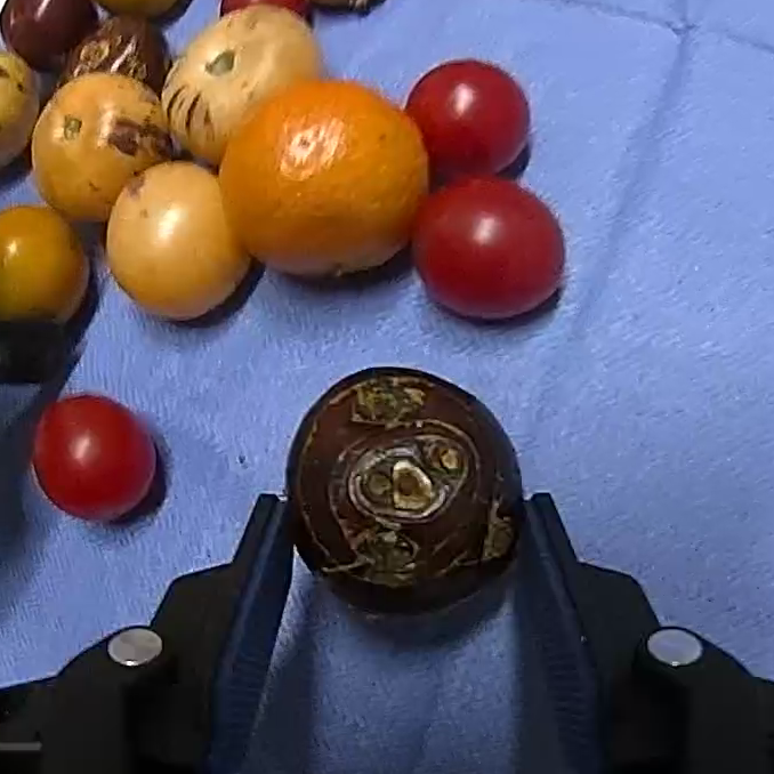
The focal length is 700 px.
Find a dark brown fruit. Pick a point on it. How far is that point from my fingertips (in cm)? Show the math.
Where the fingertips would meet: pixel (406, 535), depth ≈ 12.9 cm
Dark brown fruit: pixel (402, 474), depth ≈ 10.8 cm
Forward = object depth − fingertip depth = 10.8 − 12.9 = -2.1 cm
Right of the fingertips ≈ -0.1 cm
Down from the fingertips ≈ -1.6 cm
Distance = √(forward² + right² + down²) = √((-2.1)² + (-0.1)² + (-1.6)²) = 2.6 cm
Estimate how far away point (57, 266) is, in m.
0.17
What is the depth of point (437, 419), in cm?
11.3
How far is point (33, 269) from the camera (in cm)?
16.5
